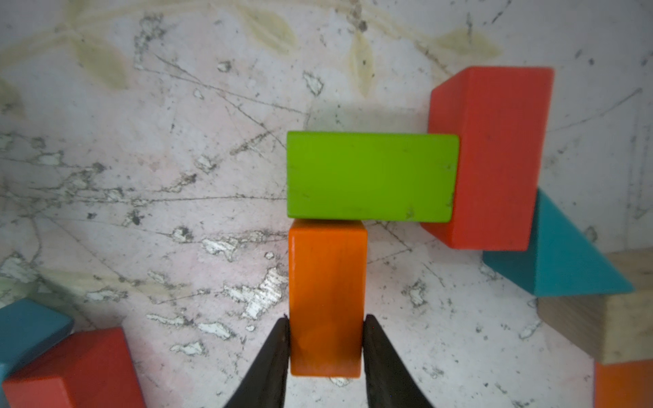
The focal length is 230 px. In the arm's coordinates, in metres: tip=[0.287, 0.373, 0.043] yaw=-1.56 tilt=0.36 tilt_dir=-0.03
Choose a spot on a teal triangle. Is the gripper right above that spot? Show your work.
Teal triangle: at (561, 261)
Going straight down, the gripper lands at: (324, 331)
Error right in the image ≈ 0.087 m
Error up in the image ≈ 0.030 m
Image right, in the arm's axes = (cos(yaw), sin(yaw)) = (cos(-1.56), sin(-1.56)) = (0.011, -1.000)
Image up, in the arm's axes = (-sin(yaw), cos(yaw)) = (1.000, 0.011)
Move = error right × image right + error up × image up = 0.087 × (0.011, -1.000) + 0.030 × (1.000, 0.011) = (0.031, -0.087) m
New position = tip + move = (0.287, 0.373) + (0.031, -0.087) = (0.318, 0.286) m
Length of the move = √(0.031² + (-0.087)²) = 0.092 m
Lined up (within 0.02 m)? 0.092 ≥ 0.02, so no
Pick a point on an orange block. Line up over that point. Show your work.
Orange block: at (327, 282)
Going straight down, the gripper lands at: (324, 331)
Error right in the image ≈ 0.000 m
Error up in the image ≈ 0.022 m
Image right, in the arm's axes = (cos(yaw), sin(yaw)) = (cos(-1.56), sin(-1.56)) = (0.011, -1.000)
Image up, in the arm's axes = (-sin(yaw), cos(yaw)) = (1.000, 0.011)
Move = error right × image right + error up × image up = 0.000 × (0.011, -1.000) + 0.022 × (1.000, 0.011) = (0.022, 0.000) m
New position = tip + move = (0.287, 0.373) + (0.022, 0.000) = (0.309, 0.373) m
Length of the move = √(0.022² + 0.000²) = 0.022 m
Lined up to begin with (within 0.02 m)? 0.022 ≥ 0.02, so no
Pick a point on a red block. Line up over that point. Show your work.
Red block: at (490, 159)
Going straight down, the gripper lands at: (324, 331)
Error right in the image ≈ 0.058 m
Error up in the image ≈ 0.065 m
Image right, in the arm's axes = (cos(yaw), sin(yaw)) = (cos(-1.56), sin(-1.56)) = (0.011, -1.000)
Image up, in the arm's axes = (-sin(yaw), cos(yaw)) = (1.000, 0.011)
Move = error right × image right + error up × image up = 0.058 × (0.011, -1.000) + 0.065 × (1.000, 0.011) = (0.066, -0.057) m
New position = tip + move = (0.287, 0.373) + (0.066, -0.057) = (0.353, 0.316) m
Length of the move = √(0.066² + (-0.057)²) = 0.087 m
Lined up to begin with (within 0.02 m)? 0.087 ≥ 0.02, so no
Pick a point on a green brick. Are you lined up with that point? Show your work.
Green brick: at (371, 177)
Going straight down, the gripper lands at: (324, 331)
Error right in the image ≈ 0.016 m
Error up in the image ≈ 0.060 m
Image right, in the arm's axes = (cos(yaw), sin(yaw)) = (cos(-1.56), sin(-1.56)) = (0.011, -1.000)
Image up, in the arm's axes = (-sin(yaw), cos(yaw)) = (1.000, 0.011)
Move = error right × image right + error up × image up = 0.016 × (0.011, -1.000) + 0.060 × (1.000, 0.011) = (0.060, -0.015) m
New position = tip + move = (0.287, 0.373) + (0.060, -0.015) = (0.347, 0.358) m
Length of the move = √(0.060² + (-0.015)²) = 0.062 m
Lined up (within 0.02 m)? 0.062 ≥ 0.02, so no
